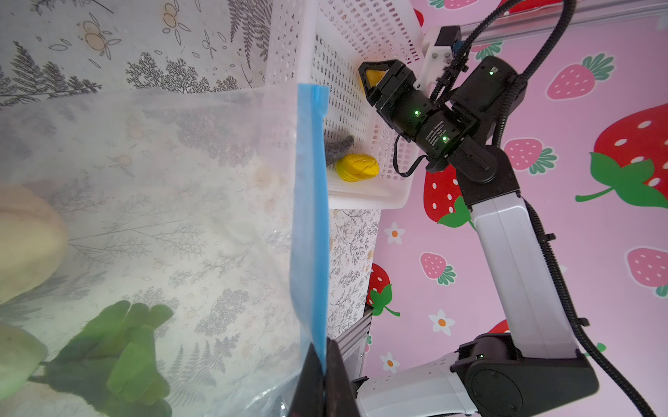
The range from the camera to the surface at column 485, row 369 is 0.288 metres.
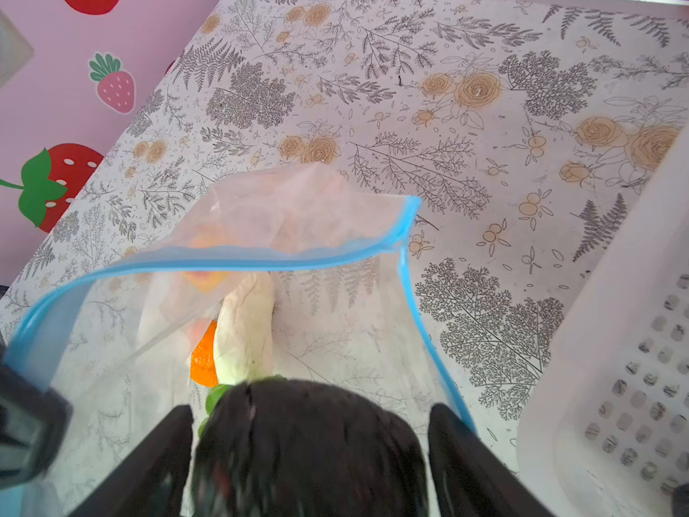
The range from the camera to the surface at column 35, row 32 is 0.408 metres.
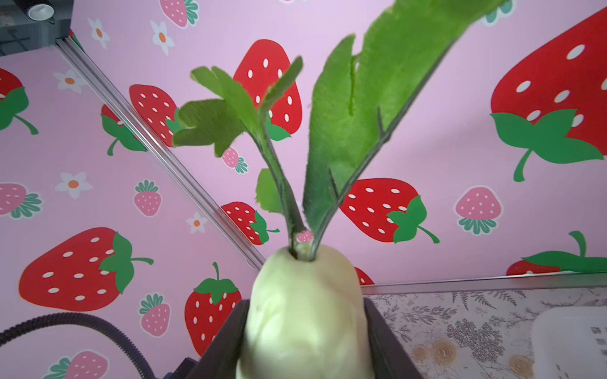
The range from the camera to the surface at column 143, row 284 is 0.634 metres.
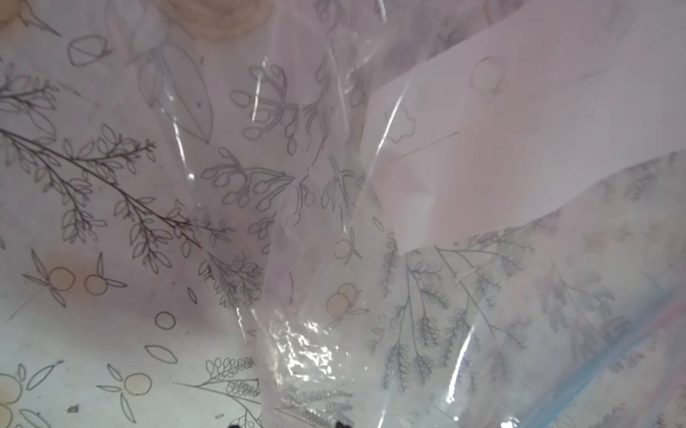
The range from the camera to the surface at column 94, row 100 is 0.088 metres.
